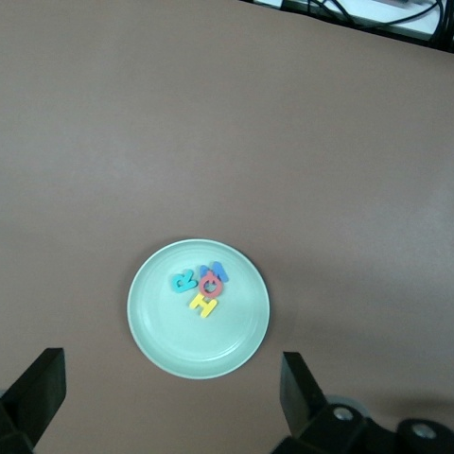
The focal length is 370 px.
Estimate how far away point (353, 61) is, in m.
0.515
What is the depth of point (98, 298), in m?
0.549
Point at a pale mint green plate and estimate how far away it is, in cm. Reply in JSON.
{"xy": [190, 345], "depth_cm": 53.8}
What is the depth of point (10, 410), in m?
0.114
